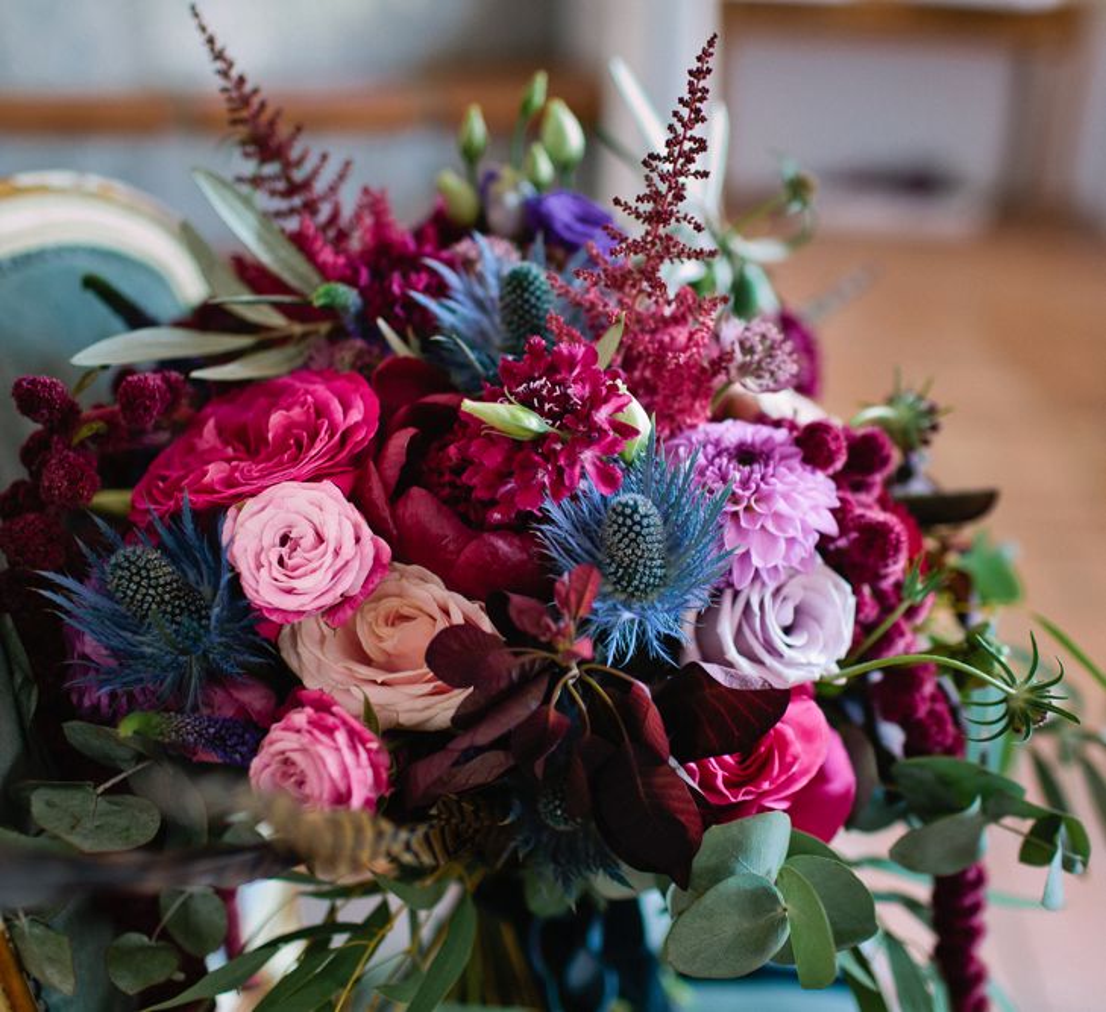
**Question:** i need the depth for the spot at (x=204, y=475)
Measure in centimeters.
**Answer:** 51.4

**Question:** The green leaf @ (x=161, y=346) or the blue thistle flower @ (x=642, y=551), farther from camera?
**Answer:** green leaf

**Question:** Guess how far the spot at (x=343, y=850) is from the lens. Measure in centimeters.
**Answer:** 41.9

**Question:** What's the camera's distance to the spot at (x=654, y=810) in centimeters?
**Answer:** 48.7

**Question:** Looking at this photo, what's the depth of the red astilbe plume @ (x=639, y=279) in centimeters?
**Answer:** 51.7

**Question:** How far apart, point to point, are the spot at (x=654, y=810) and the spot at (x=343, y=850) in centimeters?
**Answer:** 10.8

